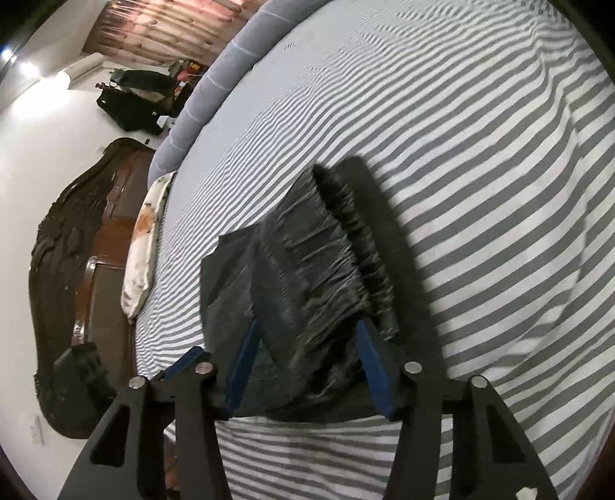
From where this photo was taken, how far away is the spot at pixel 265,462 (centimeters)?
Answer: 19.7 cm
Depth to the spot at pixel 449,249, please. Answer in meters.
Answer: 0.133 m
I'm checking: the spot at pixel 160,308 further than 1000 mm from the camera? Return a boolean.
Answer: false
